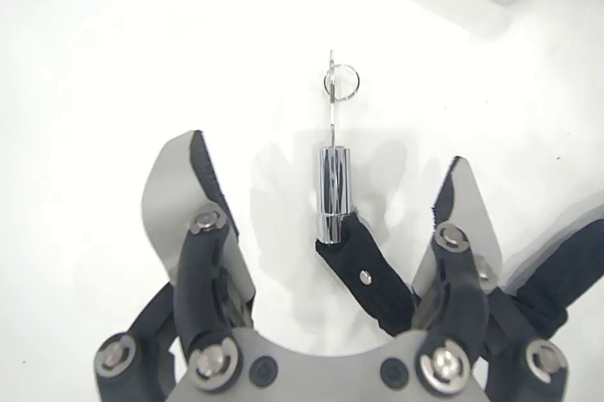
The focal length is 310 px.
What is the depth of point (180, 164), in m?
0.09
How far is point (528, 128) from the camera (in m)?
0.17
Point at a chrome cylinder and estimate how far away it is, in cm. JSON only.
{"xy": [333, 158], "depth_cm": 15.6}
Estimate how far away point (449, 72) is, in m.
0.17
